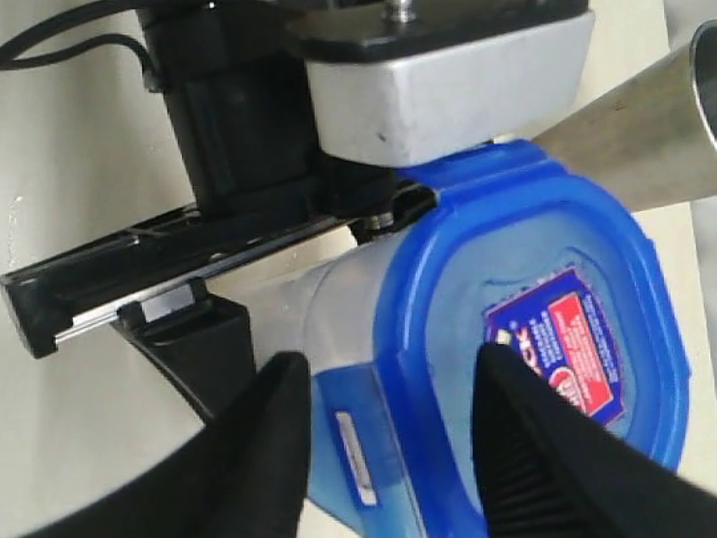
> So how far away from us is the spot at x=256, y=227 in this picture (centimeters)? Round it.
18 cm
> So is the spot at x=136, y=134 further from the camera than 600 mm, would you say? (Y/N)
N
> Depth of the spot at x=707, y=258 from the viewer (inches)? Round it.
17 in
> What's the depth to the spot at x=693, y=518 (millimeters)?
63 mm
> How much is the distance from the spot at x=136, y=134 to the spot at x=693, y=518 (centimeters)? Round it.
24 cm
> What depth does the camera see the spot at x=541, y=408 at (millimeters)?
92 mm
